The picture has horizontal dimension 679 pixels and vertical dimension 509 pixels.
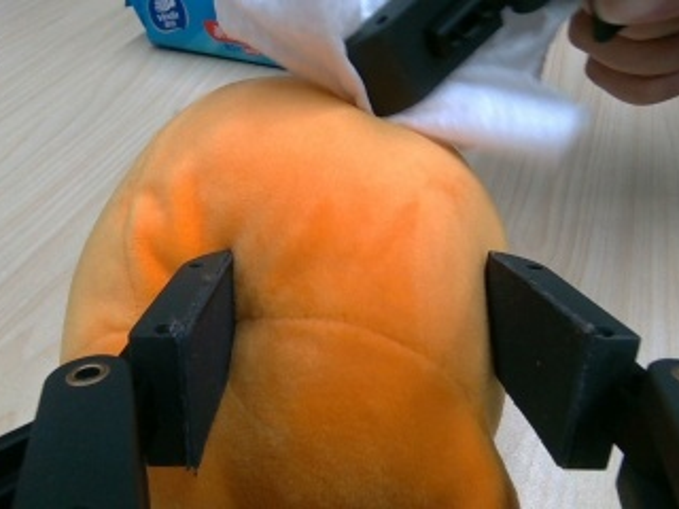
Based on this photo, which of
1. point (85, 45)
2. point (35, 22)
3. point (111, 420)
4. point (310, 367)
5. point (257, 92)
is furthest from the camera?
point (35, 22)

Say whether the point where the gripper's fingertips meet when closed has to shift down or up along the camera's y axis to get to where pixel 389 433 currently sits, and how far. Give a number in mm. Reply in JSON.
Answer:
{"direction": "down", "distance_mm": 23}

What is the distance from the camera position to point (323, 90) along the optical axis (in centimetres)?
10.4

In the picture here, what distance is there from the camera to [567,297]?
7.7 centimetres

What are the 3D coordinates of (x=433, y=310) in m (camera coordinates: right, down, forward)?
(0.017, 0.010, 0.084)

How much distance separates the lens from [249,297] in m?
0.09

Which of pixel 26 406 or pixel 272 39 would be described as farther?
pixel 26 406

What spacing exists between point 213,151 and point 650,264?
0.639 ft

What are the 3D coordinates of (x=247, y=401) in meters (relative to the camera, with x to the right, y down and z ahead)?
(-0.017, 0.026, 0.081)

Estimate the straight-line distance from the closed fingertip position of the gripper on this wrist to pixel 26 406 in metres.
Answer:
0.14

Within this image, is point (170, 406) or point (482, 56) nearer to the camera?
point (170, 406)

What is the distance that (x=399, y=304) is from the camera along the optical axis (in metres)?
0.08

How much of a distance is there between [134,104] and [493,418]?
0.961 feet

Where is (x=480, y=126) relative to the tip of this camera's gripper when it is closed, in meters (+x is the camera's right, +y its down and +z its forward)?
(0.031, -0.040, 0.003)

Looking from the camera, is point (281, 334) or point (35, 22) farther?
point (35, 22)

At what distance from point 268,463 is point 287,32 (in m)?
0.09

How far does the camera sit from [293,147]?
0.300 ft

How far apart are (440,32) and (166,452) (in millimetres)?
102

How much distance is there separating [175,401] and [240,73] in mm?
294

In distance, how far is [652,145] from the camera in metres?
0.25

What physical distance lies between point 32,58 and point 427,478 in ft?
1.35

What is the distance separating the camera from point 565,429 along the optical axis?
0.237 feet

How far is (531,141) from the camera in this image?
11.6 centimetres

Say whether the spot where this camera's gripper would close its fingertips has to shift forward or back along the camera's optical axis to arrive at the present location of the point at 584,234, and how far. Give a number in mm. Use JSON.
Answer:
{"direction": "forward", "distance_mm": 100}

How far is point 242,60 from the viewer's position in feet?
1.06

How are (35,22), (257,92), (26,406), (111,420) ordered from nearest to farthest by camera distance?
1. (111,420)
2. (257,92)
3. (26,406)
4. (35,22)

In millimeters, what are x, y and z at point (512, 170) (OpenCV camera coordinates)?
(89, -44, 244)
